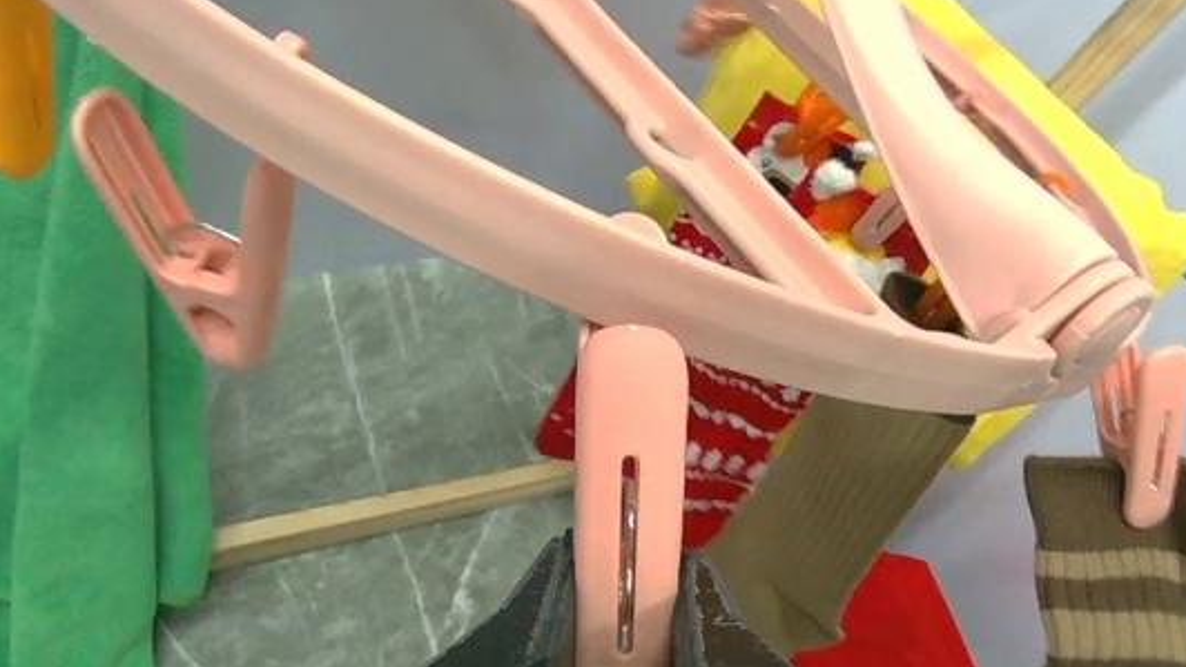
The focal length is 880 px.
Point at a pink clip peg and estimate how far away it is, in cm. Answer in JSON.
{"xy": [1144, 389], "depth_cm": 24.8}
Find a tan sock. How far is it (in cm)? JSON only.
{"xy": [1149, 610], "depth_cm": 25.6}
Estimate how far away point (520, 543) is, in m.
0.605
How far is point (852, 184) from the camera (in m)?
0.390
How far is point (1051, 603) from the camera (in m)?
0.255
